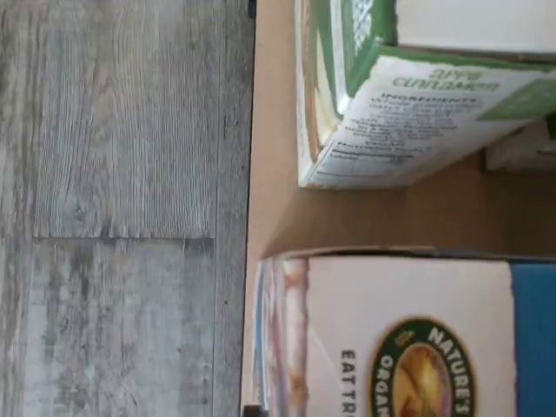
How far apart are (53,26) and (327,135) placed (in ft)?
1.02

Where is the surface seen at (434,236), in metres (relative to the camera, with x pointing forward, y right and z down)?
(0.308, 0.088, 0.011)

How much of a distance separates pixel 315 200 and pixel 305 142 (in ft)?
0.21

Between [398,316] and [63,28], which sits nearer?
[398,316]

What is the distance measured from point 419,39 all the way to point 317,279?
0.05 metres

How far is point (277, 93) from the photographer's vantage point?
1.037 ft

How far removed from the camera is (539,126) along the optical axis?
245 mm

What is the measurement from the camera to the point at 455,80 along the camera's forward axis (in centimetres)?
12.4

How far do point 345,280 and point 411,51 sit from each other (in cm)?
5.0

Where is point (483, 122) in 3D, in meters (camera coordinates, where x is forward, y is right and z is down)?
(0.161, 0.060, -0.029)

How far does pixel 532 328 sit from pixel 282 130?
0.746 feet

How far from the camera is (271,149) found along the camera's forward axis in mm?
314

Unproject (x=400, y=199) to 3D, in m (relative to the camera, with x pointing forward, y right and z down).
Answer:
(0.311, 0.069, -0.011)

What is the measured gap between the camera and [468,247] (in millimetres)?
308

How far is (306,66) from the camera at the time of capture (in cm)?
22.7

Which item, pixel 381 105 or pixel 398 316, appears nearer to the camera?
pixel 398 316

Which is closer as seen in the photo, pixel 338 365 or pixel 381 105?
pixel 338 365

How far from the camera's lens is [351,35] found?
13.1cm

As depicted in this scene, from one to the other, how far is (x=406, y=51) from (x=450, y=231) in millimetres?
214

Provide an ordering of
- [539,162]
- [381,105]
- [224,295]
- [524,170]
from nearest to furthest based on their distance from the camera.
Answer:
[381,105]
[539,162]
[524,170]
[224,295]

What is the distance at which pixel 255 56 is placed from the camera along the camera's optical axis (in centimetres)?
32.1

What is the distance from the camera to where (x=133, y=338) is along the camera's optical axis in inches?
14.83

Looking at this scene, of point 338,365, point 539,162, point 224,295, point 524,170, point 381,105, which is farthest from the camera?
point 224,295
